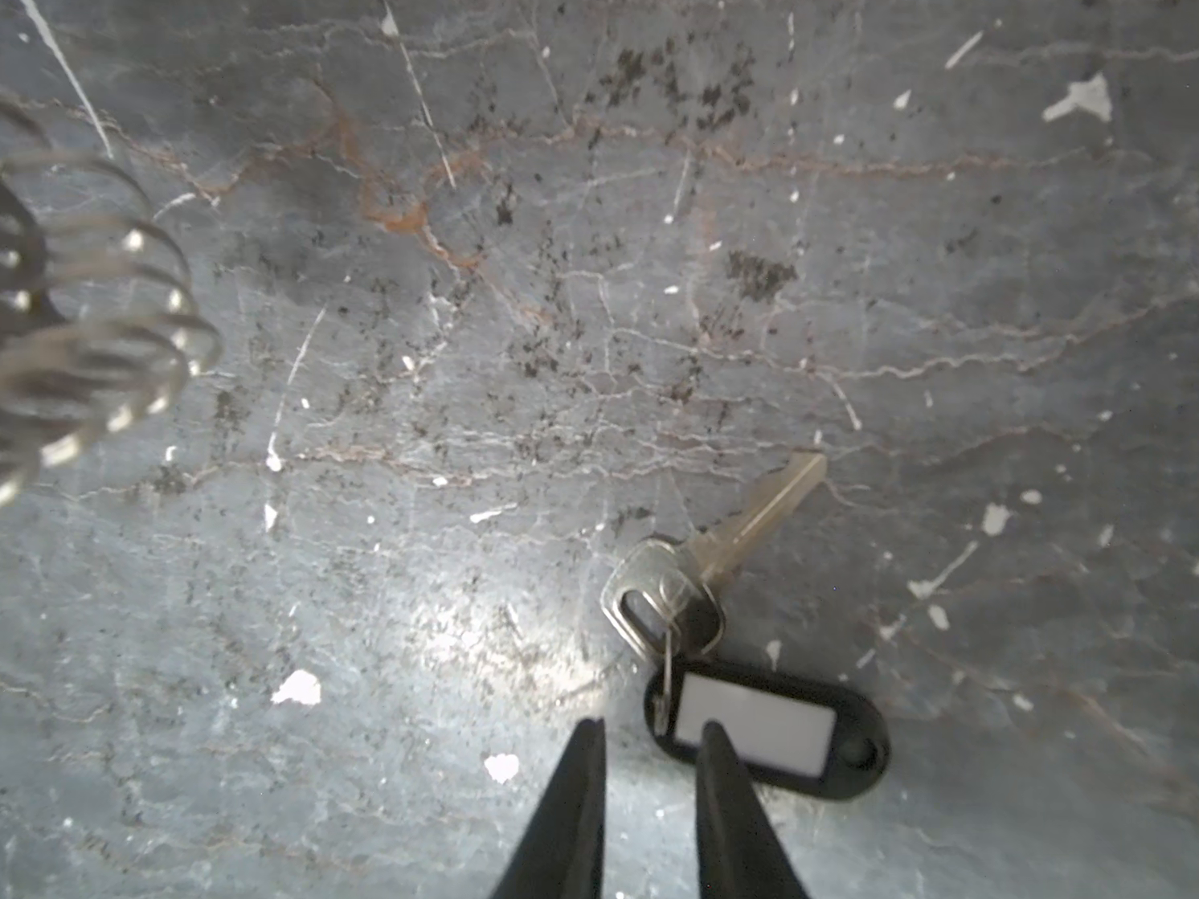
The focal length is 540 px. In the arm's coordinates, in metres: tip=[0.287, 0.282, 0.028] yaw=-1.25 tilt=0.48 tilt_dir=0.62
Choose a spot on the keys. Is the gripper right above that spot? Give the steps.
Keys: pixel (764, 730)
Where the gripper would land: (671, 698)
Error right in the picture ≈ 0.019 m
Error up in the picture ≈ -0.005 m
Picture right, in the arm's axes = (cos(yaw), sin(yaw)) = (cos(-1.25), sin(-1.25)) = (0.315, -0.949)
Picture up, in the arm's axes = (-sin(yaw), cos(yaw)) = (0.949, 0.315)
Move = error right × picture right + error up × picture up = 0.019 × (0.315, -0.949) + (-0.005) × (0.949, 0.315) = (0.001, -0.020) m
New position = tip + move = (0.287, 0.282) + (0.001, -0.020) = (0.288, 0.262) m
Length of the move = √(0.001² + (-0.020)²) = 0.02002 m
Lined up (within 0.02 m)? 0.02002 ≥ 0.02, so no
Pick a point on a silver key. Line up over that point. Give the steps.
Silver key: pixel (746, 521)
Where the gripper would land: (671, 698)
Error right in the picture ≈ 0.015 m
Error up in the picture ≈ 0.034 m
Picture right, in the arm's axes = (cos(yaw), sin(yaw)) = (cos(-1.25), sin(-1.25)) = (0.315, -0.949)
Picture up, in the arm's axes = (-sin(yaw), cos(yaw)) = (0.949, 0.315)
Move = error right × picture right + error up × picture up = 0.015 × (0.315, -0.949) + 0.034 × (0.949, 0.315) = (0.037, -0.004) m
New position = tip + move = (0.287, 0.282) + (0.037, -0.004) = (0.324, 0.278) m
Length of the move = √(0.037² + (-0.004)²) = 0.037 m
Lined up before moving (within 0.02 m)? 0.037 ≥ 0.02, so no
